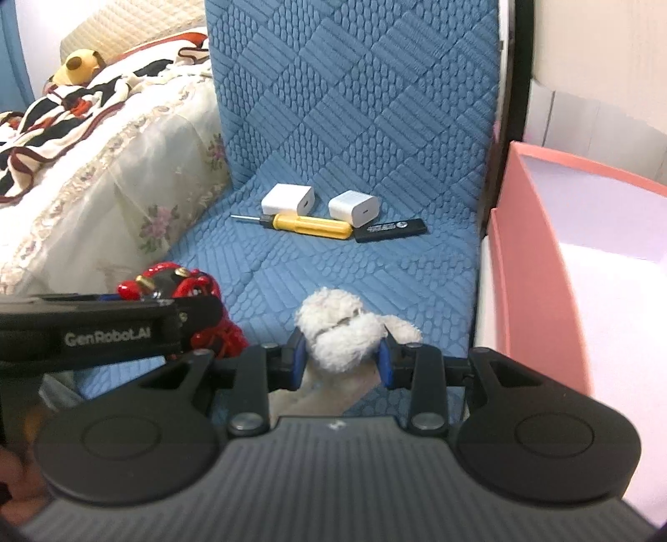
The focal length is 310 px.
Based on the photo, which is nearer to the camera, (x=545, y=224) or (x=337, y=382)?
(x=337, y=382)

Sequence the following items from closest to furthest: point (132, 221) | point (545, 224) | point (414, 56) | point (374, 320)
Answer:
point (374, 320)
point (545, 224)
point (414, 56)
point (132, 221)

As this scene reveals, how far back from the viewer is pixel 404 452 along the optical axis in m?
0.047

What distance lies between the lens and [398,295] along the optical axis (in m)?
0.328

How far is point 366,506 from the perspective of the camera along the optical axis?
0.115 ft

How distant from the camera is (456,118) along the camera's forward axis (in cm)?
28.1

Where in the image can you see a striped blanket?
(84, 109)

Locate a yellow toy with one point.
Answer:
(81, 64)

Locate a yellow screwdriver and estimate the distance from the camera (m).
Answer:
(308, 225), 0.351 m

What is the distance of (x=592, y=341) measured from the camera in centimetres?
24.6

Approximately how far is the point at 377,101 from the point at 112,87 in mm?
600

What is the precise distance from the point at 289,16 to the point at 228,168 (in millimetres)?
242

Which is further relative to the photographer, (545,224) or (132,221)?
(132,221)

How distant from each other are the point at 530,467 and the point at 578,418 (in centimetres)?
2.0

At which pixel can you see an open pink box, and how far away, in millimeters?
(525, 267), 198 millimeters

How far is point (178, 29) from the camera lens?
0.838m

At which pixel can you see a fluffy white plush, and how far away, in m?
(345,329), 0.116 m

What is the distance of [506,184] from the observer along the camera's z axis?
0.277 metres

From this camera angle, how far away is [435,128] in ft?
0.968

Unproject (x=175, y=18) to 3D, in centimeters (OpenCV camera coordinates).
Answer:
(-65.5, -95.2, 80.4)

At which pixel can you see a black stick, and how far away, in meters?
(389,230), 0.340 meters

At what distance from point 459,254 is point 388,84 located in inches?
7.81

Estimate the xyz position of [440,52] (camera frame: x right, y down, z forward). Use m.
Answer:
(0.099, -0.202, 0.241)
